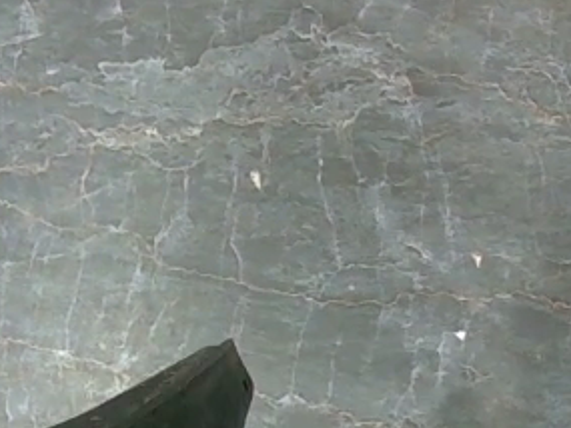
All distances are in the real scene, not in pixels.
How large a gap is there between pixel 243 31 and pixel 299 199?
57mm

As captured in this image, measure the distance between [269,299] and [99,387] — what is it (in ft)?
0.18

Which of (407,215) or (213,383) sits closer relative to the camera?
(213,383)

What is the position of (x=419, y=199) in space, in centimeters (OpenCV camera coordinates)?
(4.2, -0.5, 27.1)

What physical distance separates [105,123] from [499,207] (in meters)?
0.12

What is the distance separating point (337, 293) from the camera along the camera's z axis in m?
0.27

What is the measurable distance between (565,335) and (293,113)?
0.11 metres

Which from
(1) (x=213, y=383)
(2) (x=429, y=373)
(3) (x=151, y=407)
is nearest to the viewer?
(3) (x=151, y=407)

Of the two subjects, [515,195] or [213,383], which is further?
[515,195]

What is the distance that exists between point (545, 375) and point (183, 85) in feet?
0.48

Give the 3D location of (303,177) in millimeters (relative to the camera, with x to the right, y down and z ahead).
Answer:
(7, -11, 278)

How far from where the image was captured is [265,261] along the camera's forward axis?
0.28 m

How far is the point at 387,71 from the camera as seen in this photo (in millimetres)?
280

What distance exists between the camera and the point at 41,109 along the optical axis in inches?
11.57

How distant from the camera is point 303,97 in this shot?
0.926ft

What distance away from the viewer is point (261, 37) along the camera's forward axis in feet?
0.94

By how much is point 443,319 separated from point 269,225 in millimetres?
61

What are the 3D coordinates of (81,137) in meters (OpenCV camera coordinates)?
(-0.060, -0.023, 0.290)

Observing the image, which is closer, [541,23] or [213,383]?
[213,383]

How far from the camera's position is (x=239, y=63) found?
0.29 metres

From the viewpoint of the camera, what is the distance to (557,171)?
266mm

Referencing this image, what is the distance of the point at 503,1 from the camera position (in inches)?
10.95

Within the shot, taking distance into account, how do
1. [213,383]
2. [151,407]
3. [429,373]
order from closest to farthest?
[151,407] < [213,383] < [429,373]
